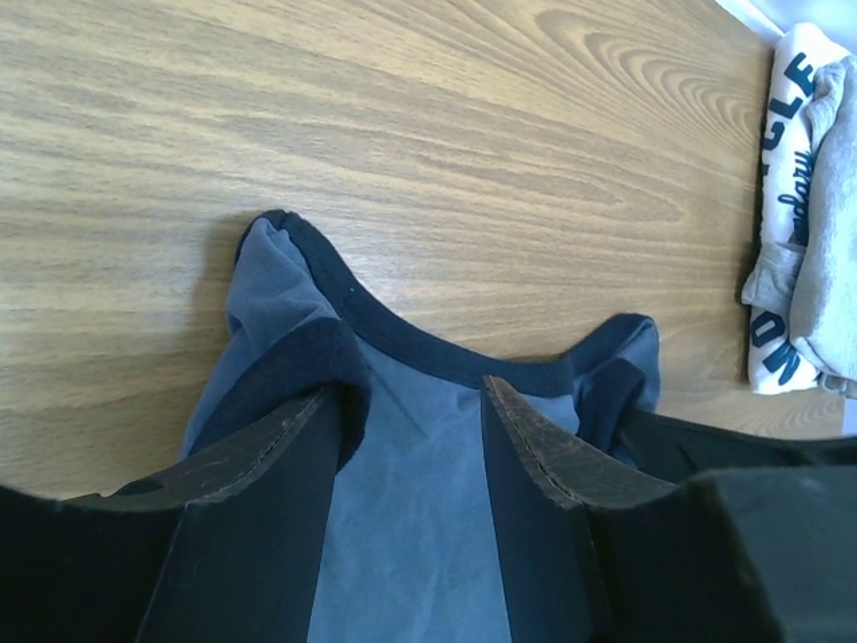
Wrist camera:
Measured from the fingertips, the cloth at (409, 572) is 10.0 centimeters away.
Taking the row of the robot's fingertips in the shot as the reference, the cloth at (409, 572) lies below it.
